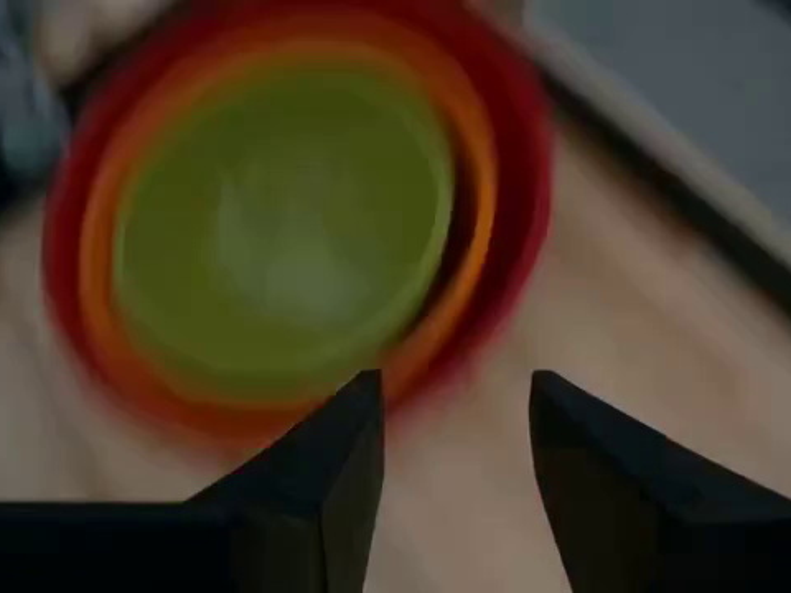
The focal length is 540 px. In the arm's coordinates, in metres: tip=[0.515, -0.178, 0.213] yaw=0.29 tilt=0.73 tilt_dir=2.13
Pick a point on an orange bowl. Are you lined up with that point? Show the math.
Orange bowl: at (348, 33)
Going straight down, the gripper lands at: (509, 452)
Offset right in the image ≈ -0.070 m
Offset up in the image ≈ 0.222 m
Image right, in the arm's axes = (cos(yaw), sin(yaw)) = (cos(0.29), sin(0.29)) = (0.958, 0.286)
Image up, in the arm's axes = (-sin(yaw), cos(yaw)) = (-0.286, 0.958)
Move = offset right × image right + offset up × image up = -0.070 × (0.958, 0.286) + 0.222 × (-0.286, 0.958) = (-0.131, 0.193) m
New position = tip + move = (0.515, -0.178) + (-0.131, 0.193) = (0.384, 0.015) m
Distance to move = √((-0.131)² + 0.193²) = 0.233 m
Lined up (within 0.02 m)? 0.233 ≥ 0.02, so no
